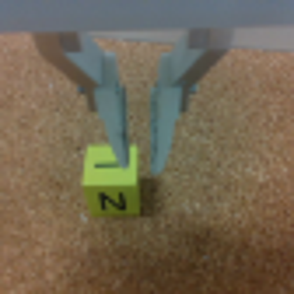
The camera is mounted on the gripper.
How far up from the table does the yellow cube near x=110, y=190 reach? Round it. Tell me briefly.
I'd say 4 cm.
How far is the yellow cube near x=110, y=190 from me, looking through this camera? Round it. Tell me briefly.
Approximately 23 cm.
